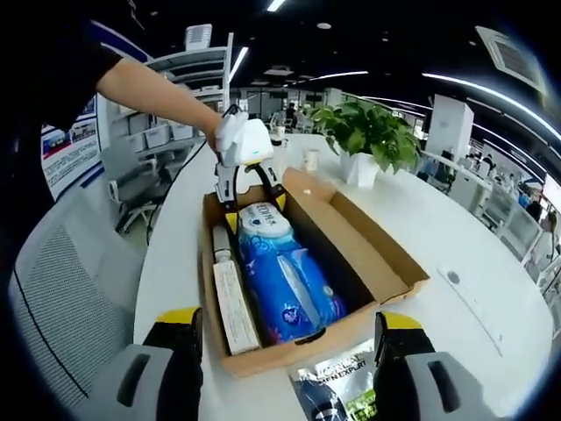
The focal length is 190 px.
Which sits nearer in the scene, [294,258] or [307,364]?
[307,364]

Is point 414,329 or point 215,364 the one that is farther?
point 215,364

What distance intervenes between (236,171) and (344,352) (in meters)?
0.308

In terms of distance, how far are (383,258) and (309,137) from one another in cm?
146.1

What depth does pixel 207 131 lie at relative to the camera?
0.269 m

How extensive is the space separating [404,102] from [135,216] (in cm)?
733.3

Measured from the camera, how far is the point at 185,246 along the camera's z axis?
32.6 cm

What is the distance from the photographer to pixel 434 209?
53.9 centimetres

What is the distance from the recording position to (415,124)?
4.339 metres

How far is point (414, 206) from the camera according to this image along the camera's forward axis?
1.751ft

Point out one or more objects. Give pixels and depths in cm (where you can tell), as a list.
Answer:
- white bottle [222, 259]
- small carton [231, 307]: 17.0 cm
- shoe box [351, 252]
- green plant [369, 136]: 47.4 cm
- white table [437, 237]: 39.7 cm
- grey chair [60, 288]

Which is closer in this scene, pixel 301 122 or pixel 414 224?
pixel 414 224

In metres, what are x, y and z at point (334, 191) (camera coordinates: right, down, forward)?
(0.111, -0.085, 0.440)

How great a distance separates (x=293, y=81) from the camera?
16.243 feet

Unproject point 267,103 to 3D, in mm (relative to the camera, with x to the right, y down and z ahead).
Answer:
(-734, -4187, 5303)

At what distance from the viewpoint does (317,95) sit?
210.40 inches

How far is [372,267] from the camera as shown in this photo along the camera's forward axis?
0.947 feet

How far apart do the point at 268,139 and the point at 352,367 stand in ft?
1.034
